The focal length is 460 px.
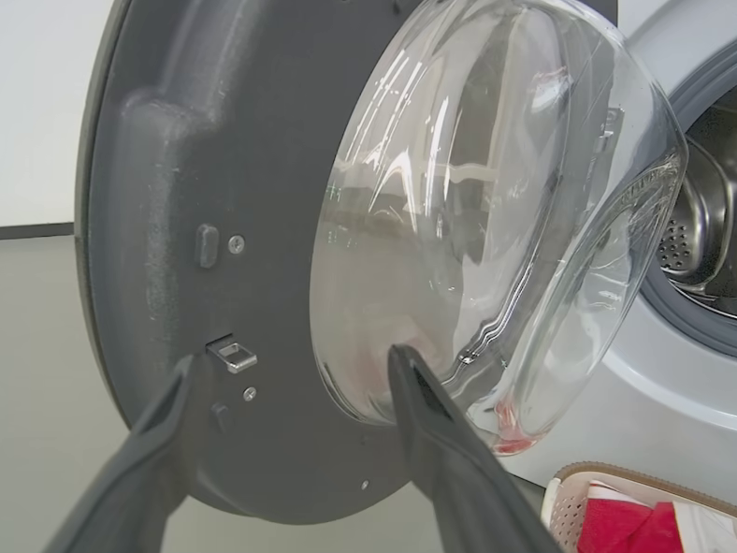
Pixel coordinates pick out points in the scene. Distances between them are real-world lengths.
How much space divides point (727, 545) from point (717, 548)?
11 millimetres

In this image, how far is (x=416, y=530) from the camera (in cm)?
54.5

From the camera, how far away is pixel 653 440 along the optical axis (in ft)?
1.757

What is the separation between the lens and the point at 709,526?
46.1 cm

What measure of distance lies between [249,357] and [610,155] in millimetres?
197

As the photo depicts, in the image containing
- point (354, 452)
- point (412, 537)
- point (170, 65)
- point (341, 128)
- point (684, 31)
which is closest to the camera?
point (170, 65)

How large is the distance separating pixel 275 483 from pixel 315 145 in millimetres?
151

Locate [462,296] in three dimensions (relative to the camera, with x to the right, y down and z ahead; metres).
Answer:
(0.040, 0.009, 0.205)

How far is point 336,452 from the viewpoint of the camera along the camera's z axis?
9.22 inches

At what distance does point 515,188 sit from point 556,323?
7.1cm

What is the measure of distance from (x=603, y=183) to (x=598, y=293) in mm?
57

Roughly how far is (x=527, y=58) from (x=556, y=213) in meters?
0.071

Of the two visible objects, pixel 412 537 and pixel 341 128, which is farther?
pixel 412 537

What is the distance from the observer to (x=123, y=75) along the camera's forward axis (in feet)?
0.394

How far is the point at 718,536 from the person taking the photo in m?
0.460

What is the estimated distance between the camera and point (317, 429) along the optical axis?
21.9 cm

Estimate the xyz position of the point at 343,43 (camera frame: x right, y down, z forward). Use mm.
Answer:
(-9, -80, 156)

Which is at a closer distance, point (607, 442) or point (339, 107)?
point (339, 107)

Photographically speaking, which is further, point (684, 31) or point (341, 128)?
point (684, 31)

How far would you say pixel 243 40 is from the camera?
0.127m

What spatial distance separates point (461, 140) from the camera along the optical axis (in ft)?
0.617

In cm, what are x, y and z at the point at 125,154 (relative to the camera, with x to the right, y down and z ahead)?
(-7.1, -3.6, 12.6)

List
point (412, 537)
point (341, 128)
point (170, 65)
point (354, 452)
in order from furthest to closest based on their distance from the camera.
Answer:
1. point (412, 537)
2. point (354, 452)
3. point (341, 128)
4. point (170, 65)
